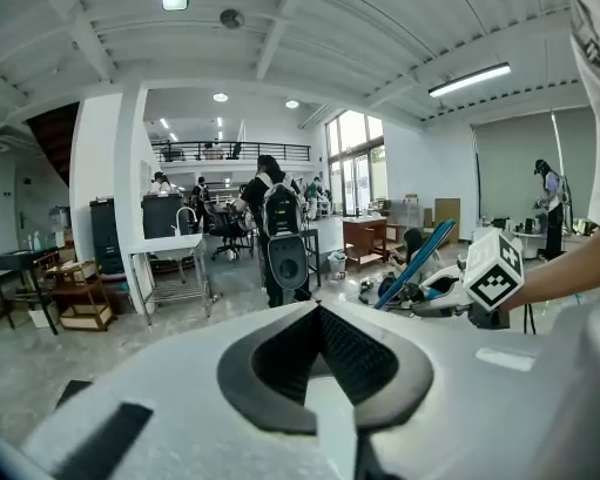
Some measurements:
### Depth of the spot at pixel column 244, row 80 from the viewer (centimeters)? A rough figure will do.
~162 centimeters

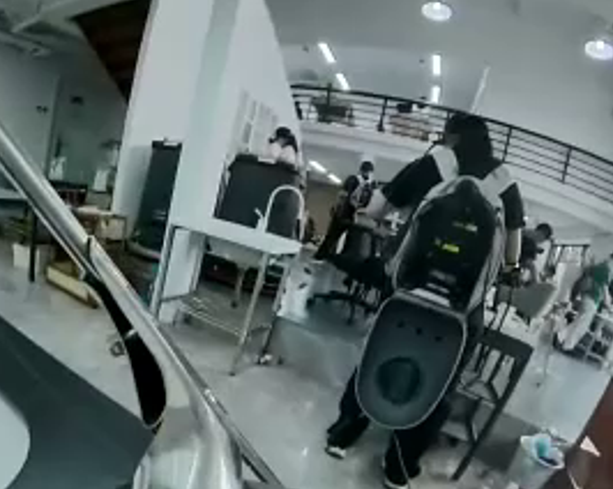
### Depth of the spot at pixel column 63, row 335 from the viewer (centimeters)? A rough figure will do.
~167 centimeters

